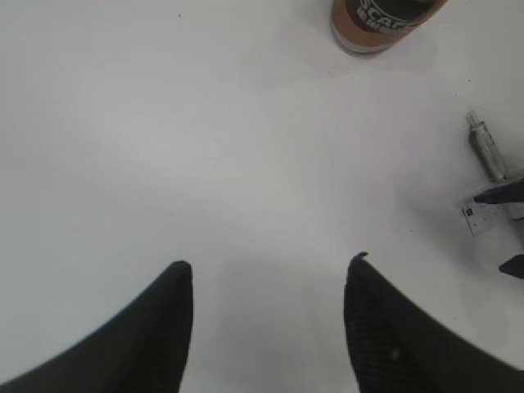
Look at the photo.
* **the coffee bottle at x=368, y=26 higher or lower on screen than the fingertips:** higher
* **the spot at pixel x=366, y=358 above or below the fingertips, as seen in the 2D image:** below
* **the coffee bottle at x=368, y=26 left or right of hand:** right
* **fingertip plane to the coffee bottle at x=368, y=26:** 7.3 in
